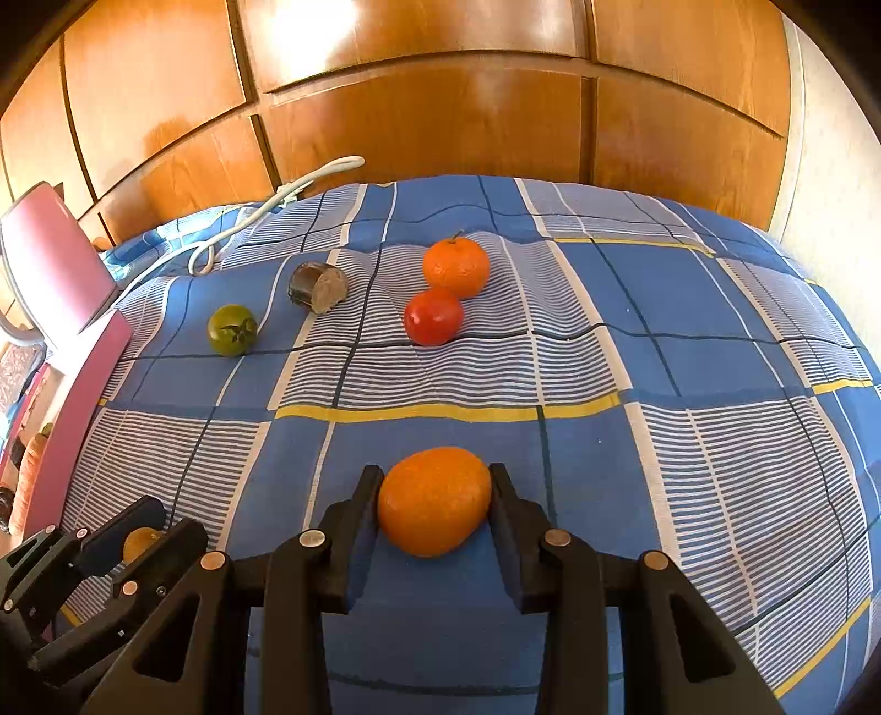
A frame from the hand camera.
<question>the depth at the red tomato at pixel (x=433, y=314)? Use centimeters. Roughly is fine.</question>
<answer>16 cm</answer>
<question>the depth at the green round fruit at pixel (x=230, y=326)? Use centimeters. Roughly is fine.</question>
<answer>17 cm</answer>
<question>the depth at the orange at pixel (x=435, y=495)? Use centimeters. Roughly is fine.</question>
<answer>10 cm</answer>
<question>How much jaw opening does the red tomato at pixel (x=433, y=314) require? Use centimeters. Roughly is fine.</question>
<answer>3 cm</answer>
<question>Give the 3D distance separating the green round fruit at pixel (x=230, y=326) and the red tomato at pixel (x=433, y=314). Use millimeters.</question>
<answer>120 mm</answer>
